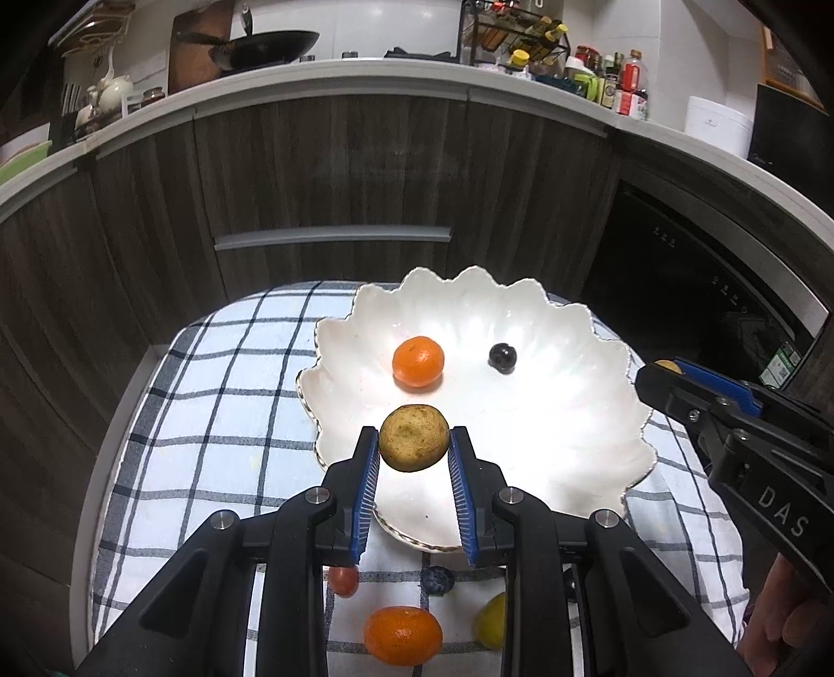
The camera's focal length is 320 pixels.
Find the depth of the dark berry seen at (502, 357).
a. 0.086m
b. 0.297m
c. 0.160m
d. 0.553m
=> b.
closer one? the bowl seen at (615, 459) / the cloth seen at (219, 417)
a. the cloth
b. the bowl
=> b.
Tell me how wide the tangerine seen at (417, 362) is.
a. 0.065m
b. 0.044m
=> b.
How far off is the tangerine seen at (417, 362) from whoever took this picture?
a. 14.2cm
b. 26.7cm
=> b.
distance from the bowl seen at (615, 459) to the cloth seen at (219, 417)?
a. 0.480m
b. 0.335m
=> b.
